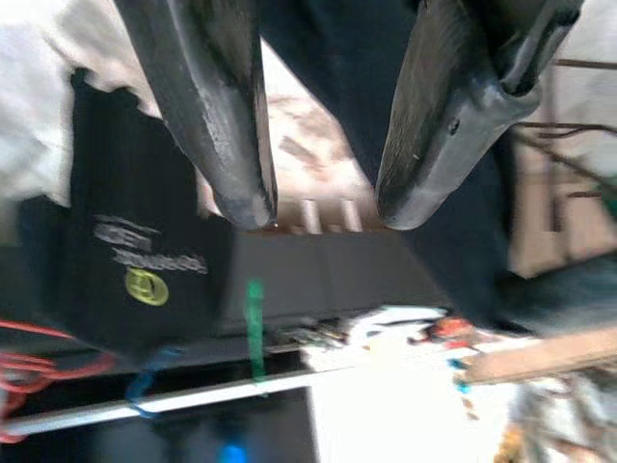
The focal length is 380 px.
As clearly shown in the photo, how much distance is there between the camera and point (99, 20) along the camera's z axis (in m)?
0.816

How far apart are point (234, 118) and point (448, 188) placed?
0.145 feet

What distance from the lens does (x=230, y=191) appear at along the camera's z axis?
0.233ft

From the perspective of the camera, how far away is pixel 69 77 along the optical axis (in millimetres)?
779

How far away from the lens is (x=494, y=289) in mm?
185

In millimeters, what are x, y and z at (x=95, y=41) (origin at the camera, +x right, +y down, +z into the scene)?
(-481, -440, 851)

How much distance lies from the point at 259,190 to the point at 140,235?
2.444ft

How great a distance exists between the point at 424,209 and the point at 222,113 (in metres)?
0.049

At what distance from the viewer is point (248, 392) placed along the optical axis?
71.2 centimetres

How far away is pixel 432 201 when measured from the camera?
8.1 centimetres

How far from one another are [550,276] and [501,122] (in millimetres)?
130

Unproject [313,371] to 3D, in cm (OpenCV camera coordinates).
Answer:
(0.7, 26.8, 76.3)

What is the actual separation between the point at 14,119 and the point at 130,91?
40.3 cm

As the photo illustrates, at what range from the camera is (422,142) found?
0.068m

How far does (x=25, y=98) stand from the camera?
3.128 ft

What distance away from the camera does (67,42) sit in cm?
84.6

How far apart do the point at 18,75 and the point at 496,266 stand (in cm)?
112.9

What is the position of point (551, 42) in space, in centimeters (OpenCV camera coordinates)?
(3.9, -3.2, 6.2)
